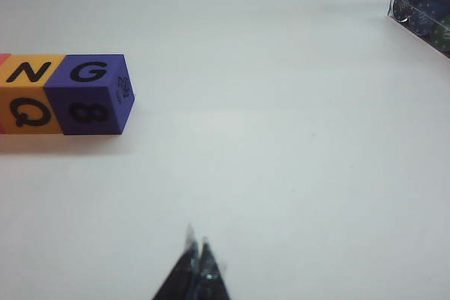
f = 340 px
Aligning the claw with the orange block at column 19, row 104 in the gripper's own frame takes 16.6 centimetres left and 5.4 centimetres down.
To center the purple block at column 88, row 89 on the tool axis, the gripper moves 10.6 centimetres left and 3.9 centimetres down.
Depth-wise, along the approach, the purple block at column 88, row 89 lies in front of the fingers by 17.5 centimetres.
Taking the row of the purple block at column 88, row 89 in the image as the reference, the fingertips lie below it.
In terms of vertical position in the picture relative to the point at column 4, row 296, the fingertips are further up.
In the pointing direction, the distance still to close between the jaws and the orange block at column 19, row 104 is 17.8 centimetres.
